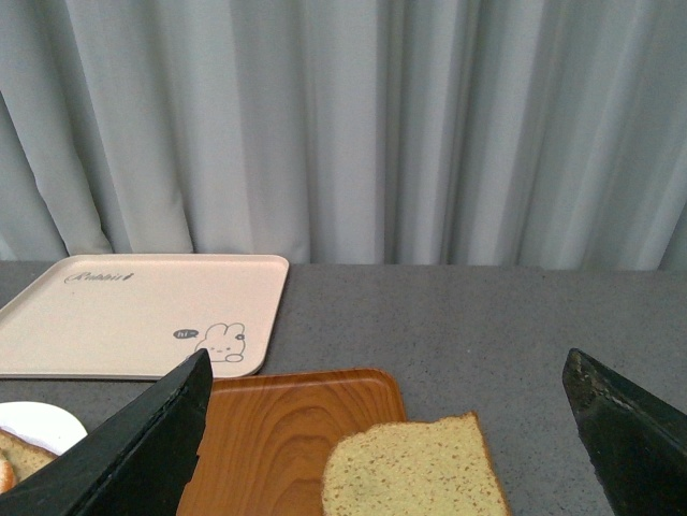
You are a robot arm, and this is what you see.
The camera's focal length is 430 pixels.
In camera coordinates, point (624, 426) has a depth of 8.0cm.
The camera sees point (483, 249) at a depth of 69.6cm.
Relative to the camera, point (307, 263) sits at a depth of 71.3cm.
